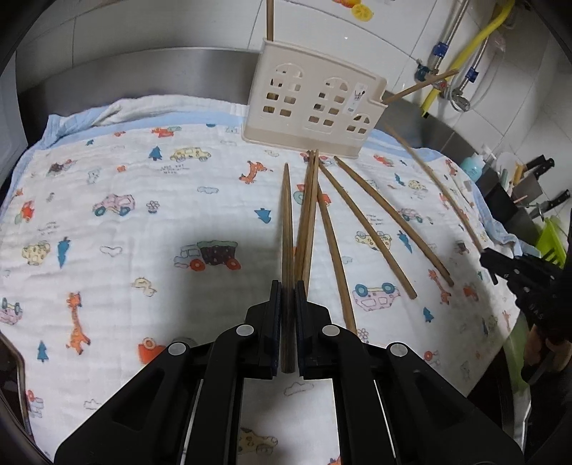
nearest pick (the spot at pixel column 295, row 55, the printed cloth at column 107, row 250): the printed cloth at column 107, row 250
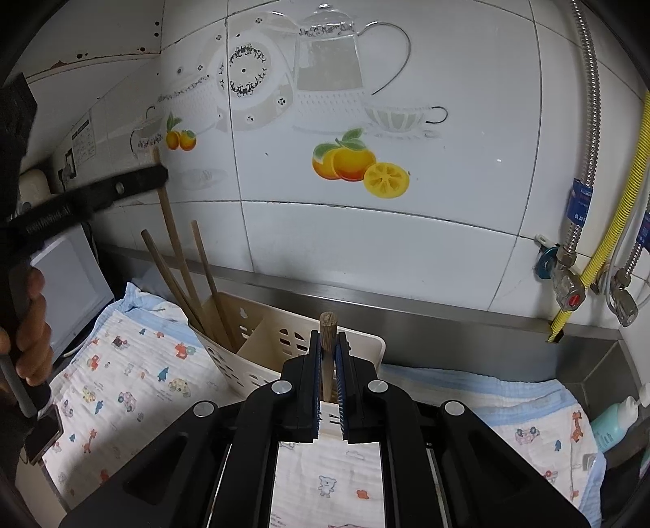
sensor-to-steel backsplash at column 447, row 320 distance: 27.5 cm
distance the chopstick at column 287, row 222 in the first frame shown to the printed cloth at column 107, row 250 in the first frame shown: 16.8 cm
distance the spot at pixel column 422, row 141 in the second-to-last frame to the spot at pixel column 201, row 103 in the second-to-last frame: 58.4 cm
